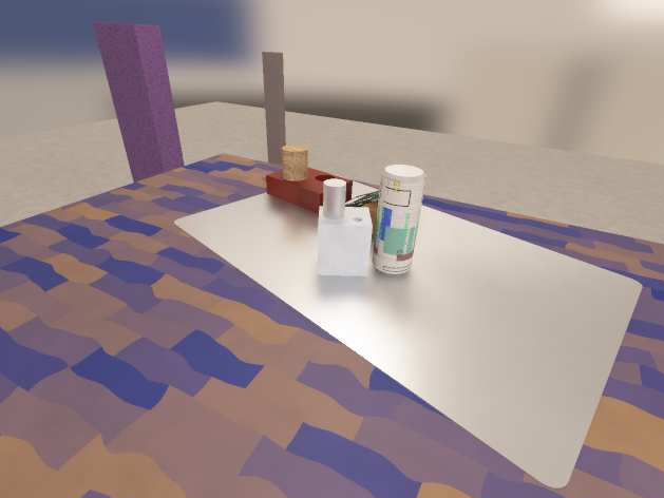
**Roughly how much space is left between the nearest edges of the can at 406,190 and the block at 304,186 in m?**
About 0.163 m.

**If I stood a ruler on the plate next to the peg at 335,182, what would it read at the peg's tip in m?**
About 0.042 m.

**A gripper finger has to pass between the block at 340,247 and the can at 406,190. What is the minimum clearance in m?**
About 0.008 m.

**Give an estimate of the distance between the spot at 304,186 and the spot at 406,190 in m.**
About 0.269 m.

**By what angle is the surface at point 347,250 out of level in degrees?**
About 90°.

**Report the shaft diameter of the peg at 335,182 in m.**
About 0.027 m.

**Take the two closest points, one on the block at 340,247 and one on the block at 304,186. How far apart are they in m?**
About 0.133 m.

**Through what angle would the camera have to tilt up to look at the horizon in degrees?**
About 30°.

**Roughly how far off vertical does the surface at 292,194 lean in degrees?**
About 0°.

